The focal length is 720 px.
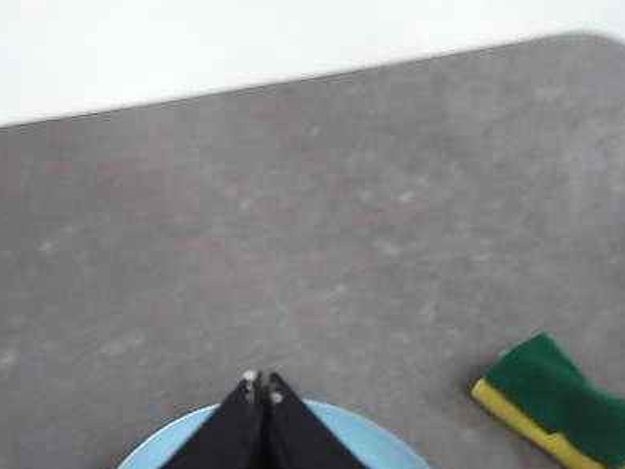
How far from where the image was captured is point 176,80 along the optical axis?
2.761 feet

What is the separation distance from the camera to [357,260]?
0.634 m

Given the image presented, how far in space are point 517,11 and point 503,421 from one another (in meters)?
0.749

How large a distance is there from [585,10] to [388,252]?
0.707 meters

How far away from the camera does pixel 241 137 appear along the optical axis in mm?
796

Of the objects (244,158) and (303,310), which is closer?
(303,310)

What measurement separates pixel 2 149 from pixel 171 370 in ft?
1.189

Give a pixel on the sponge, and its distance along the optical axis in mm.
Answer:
(573, 415), 467 mm

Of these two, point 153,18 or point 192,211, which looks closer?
point 192,211

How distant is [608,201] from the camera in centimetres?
76.0

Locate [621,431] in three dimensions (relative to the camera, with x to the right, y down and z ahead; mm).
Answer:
(186, 120, 452)

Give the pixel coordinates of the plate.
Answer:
(386, 463)

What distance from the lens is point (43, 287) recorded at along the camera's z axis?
0.556 metres

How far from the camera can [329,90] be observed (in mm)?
925

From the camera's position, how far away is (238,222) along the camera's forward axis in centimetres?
66.0

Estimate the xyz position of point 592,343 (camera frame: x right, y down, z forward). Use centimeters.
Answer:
(21.5, 8.5, 57.7)

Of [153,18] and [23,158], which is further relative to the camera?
[153,18]

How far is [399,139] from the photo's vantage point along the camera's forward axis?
0.831 meters

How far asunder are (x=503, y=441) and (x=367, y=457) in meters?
0.103
